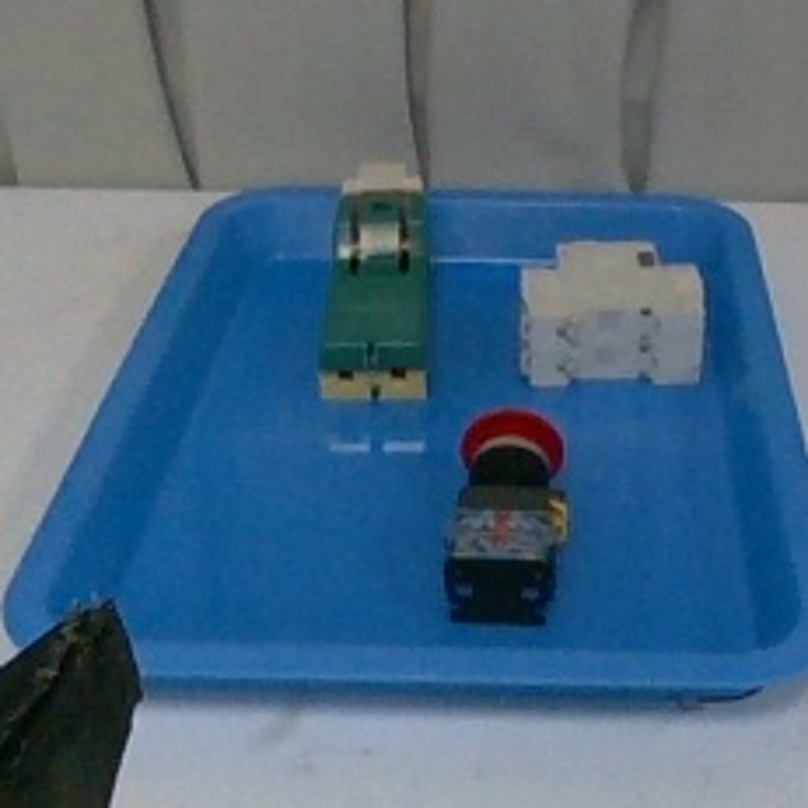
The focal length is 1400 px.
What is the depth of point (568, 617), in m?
0.48
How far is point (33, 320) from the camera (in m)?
0.64
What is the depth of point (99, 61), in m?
0.69
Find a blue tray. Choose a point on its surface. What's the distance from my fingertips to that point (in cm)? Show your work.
Where the fingertips would meet: at (670, 626), depth ≈ 10.2 cm
Blue tray: at (250, 522), depth ≈ 51.5 cm
Ahead = object depth − fingertip depth = 51.5 − 10.2 = 41.3 cm
Right of the fingertips ≈ -11.9 cm
Down from the fingertips ≈ 4.9 cm
Straight-line distance = √(ahead² + right² + down²) = √(41.3² + (-11.9)² + 4.9²) = 43.3 cm
